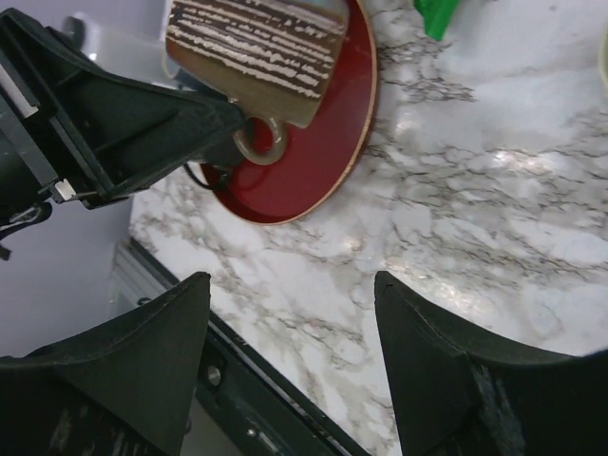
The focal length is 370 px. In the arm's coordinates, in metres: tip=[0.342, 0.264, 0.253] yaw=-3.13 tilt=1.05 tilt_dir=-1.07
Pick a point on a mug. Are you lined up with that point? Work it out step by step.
Mug: pixel (267, 52)
Spot straight below the gripper: (468, 249)
Error right in the image ≈ -0.033 m
Error up in the image ≈ 0.108 m
Image right, in the arm's axes = (cos(yaw), sin(yaw)) = (cos(-3.13), sin(-3.13)) = (-1.000, -0.012)
Image up, in the arm's axes = (-sin(yaw), cos(yaw)) = (0.012, -1.000)
Move = error right · image right + error up · image up = -0.033 · (-1.000, -0.012) + 0.108 · (0.012, -1.000) = (0.034, -0.108) m
New position = tip + move = (0.342, 0.264) + (0.034, -0.108) = (0.376, 0.156) m
Distance to move = √(0.034² + (-0.108)²) = 0.113 m
Lined up (within 0.02 m)? 0.113 ≥ 0.02, so no
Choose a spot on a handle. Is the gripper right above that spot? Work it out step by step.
Handle: pixel (281, 135)
Spot straight below the gripper: (468, 249)
Error right in the image ≈ -0.057 m
Error up in the image ≈ 0.078 m
Image right, in the arm's axes = (cos(yaw), sin(yaw)) = (cos(-3.13), sin(-3.13)) = (-1.000, -0.012)
Image up, in the arm's axes = (-sin(yaw), cos(yaw)) = (0.012, -1.000)
Move = error right · image right + error up · image up = -0.057 · (-1.000, -0.012) + 0.078 · (0.012, -1.000) = (0.058, -0.077) m
New position = tip + move = (0.342, 0.264) + (0.058, -0.077) = (0.400, 0.187) m
Distance to move = √(0.058² + (-0.077)²) = 0.096 m
Lined up (within 0.02 m)? 0.096 ≥ 0.02, so no
